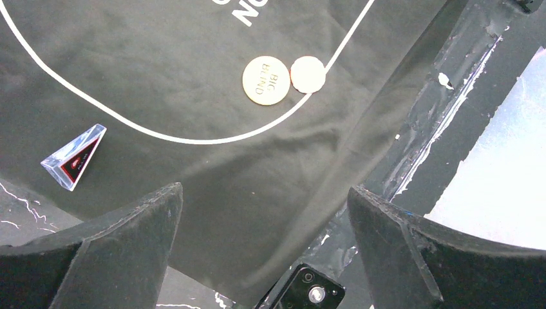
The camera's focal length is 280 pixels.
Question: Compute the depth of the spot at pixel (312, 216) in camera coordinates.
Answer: 12.7 inches

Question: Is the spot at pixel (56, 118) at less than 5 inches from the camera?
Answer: No

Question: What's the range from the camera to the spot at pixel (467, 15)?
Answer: 13.1 inches

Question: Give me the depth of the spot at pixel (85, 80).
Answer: 10.6 inches

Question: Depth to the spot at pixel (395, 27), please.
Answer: 12.4 inches

